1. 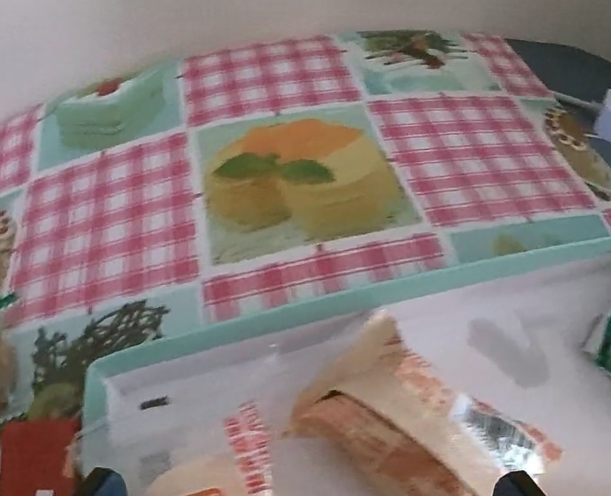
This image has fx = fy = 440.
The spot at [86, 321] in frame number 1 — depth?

roughly 0.202 m

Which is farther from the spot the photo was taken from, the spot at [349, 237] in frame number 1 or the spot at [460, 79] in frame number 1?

the spot at [460, 79] in frame number 1

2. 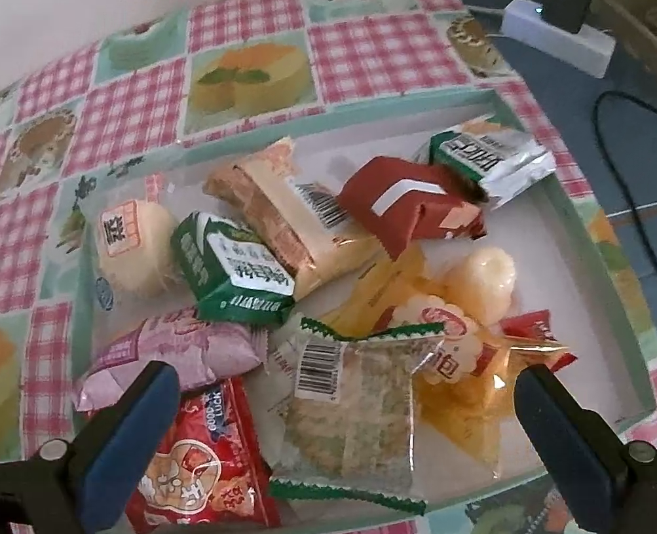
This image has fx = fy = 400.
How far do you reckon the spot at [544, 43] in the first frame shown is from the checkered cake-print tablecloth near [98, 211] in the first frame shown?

roughly 0.461 m

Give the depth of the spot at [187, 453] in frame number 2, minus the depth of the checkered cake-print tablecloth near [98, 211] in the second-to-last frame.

-0.098 m

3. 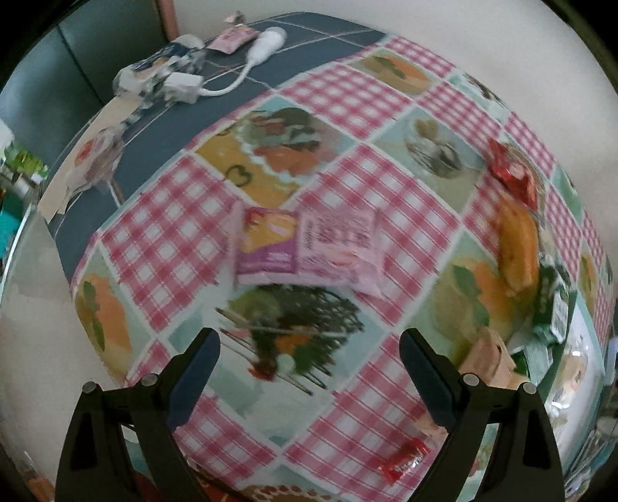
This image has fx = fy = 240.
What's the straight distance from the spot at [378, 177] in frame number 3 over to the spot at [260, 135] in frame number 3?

roughly 0.117 m

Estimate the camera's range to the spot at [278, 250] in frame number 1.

roughly 0.222 m

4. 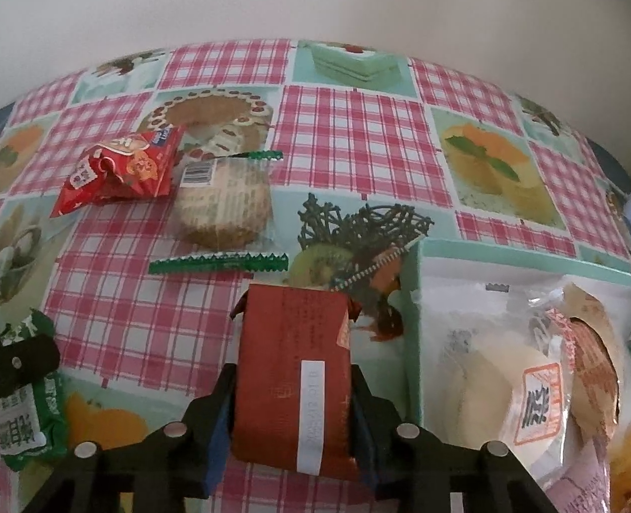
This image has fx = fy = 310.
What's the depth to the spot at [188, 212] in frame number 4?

roughly 0.142 m

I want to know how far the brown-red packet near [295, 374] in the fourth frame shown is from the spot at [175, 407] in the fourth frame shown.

roughly 0.060 m

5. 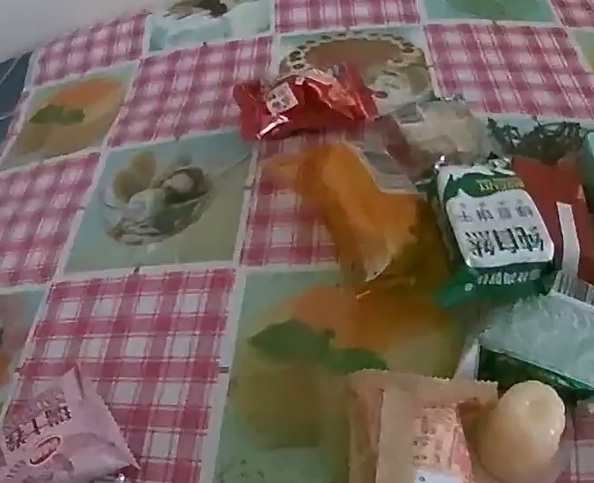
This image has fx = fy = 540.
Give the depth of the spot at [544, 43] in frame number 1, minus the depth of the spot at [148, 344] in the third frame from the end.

0.254 m

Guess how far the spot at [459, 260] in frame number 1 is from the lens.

roughly 0.213 m

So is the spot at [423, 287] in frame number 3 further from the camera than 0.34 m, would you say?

nope

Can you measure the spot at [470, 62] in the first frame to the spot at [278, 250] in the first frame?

roughly 0.245 m

